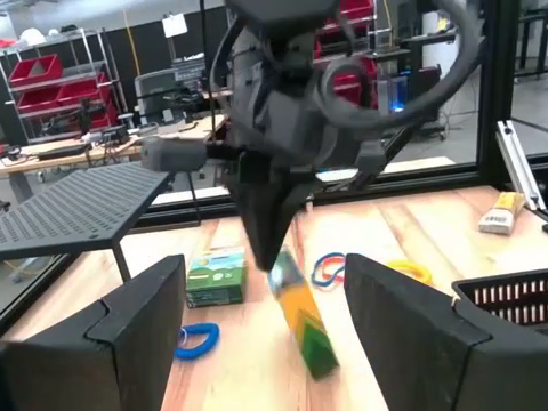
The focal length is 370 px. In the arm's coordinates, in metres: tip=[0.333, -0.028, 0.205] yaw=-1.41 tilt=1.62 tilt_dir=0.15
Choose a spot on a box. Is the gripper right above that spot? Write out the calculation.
Box: pixel (216, 274)
Where the gripper would land: below the image
Gap right in the image ≈ -0.062 m
Gap up in the image ≈ 0.321 m
Image right, in the arm's axes = (cos(yaw), sin(yaw)) = (cos(-1.41), sin(-1.41)) = (0.160, -0.987)
Image up, in the arm's axes = (-sin(yaw), cos(yaw)) = (0.987, 0.160)
Move = gap right · image right + gap up · image up = -0.062 · (0.160, -0.987) + 0.321 · (0.987, 0.160) = (0.307, 0.113) m
Target = tip + move = (0.333, -0.028) + (0.307, 0.113) = (0.640, 0.085) m
Distance to move = √(0.307² + 0.113²) = 0.327 m
Lined up (within 0.02 m)? 0.327 ≥ 0.02, so no
